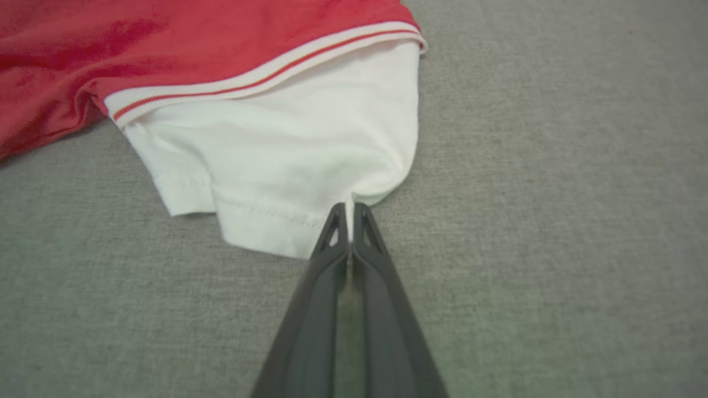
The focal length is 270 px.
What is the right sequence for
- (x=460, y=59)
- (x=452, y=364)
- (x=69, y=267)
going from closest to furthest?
1. (x=452, y=364)
2. (x=69, y=267)
3. (x=460, y=59)

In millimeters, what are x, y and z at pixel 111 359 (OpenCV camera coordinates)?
(-81, 55, 87)

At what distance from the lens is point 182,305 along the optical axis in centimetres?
9.3

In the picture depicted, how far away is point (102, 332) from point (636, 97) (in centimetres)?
24.4

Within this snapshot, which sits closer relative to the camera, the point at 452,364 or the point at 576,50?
the point at 452,364

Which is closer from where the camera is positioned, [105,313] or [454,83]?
[105,313]

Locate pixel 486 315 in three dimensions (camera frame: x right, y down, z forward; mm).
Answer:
(43, 38, 86)

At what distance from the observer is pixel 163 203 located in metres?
0.110

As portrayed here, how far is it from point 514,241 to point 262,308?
0.091 metres

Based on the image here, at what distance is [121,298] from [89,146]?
0.082 meters

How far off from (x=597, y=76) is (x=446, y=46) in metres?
0.076

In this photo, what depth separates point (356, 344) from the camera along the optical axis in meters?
0.085

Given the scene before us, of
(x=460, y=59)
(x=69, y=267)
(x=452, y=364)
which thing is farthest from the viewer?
(x=460, y=59)

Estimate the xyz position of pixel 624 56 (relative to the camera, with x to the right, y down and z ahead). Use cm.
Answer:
(14.3, -7.4, 13.6)

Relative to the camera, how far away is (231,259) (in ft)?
0.324

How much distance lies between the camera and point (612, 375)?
0.246 feet

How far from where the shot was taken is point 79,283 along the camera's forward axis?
0.098 metres

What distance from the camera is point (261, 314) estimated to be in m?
0.090

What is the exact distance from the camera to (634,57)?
0.443ft

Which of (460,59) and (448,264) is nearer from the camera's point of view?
(448,264)

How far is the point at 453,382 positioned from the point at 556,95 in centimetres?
13.0

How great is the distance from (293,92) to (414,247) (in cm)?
8.8

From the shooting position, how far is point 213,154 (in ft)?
0.333
